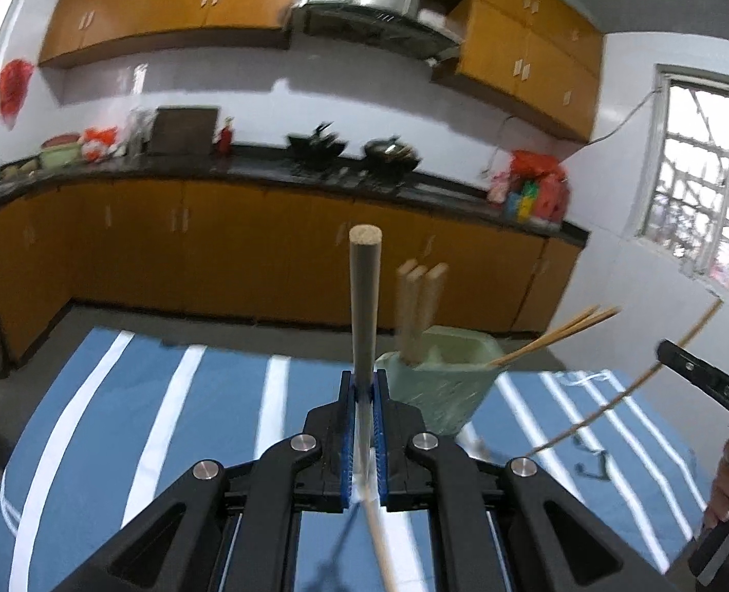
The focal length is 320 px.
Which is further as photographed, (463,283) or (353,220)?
(463,283)

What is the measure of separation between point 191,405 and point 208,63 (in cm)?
190.4

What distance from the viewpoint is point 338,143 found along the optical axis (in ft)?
4.604

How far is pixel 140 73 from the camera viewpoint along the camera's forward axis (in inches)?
47.01

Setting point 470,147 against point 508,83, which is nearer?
point 508,83

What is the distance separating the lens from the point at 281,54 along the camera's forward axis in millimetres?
1386

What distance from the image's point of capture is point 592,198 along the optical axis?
165.0 centimetres

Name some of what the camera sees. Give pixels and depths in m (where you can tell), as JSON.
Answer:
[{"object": "thin stick", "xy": [640, 380]}, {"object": "striped blue cloth", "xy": [160, 430], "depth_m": 0.289}, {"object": "wooden stick", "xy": [364, 301]}]

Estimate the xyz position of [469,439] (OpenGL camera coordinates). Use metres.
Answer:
(0.147, -0.200, -0.392)

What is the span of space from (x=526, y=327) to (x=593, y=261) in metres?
0.653

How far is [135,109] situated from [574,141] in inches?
114.64

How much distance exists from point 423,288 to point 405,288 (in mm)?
13

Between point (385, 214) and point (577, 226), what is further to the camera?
point (577, 226)

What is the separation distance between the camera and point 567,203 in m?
1.825

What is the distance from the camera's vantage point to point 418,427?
0.084m

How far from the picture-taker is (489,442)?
1.286 ft

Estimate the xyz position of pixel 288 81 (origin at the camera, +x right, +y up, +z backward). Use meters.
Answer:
(-0.431, 1.231, -1.476)

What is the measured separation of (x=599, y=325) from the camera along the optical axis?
5.172 feet
